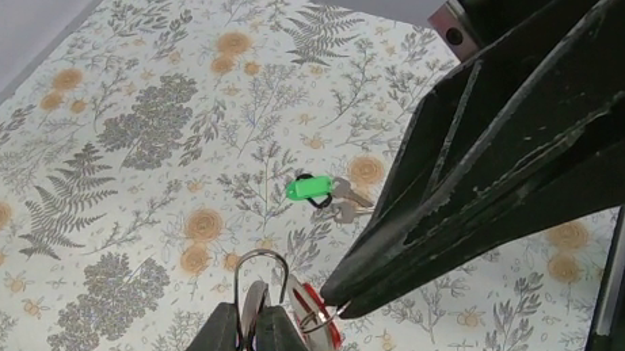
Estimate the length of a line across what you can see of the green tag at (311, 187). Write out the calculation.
True span ≈ 4.8 cm
Endpoints: (286, 192), (331, 184)
Span in the image = √((331 - 286)² + (192 - 184)²) = 46 px
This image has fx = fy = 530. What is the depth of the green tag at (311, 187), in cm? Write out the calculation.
Distance from the camera = focal length × true span / span in the image = 530 × 4.8 / 46 = 55.3 cm
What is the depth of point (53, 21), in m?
0.73
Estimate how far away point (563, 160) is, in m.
0.11
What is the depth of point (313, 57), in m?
0.66
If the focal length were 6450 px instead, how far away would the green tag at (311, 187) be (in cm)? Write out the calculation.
Distance from the camera = focal length × true span / span in the image = 6450 × 4.8 / 46 = 673.0 cm
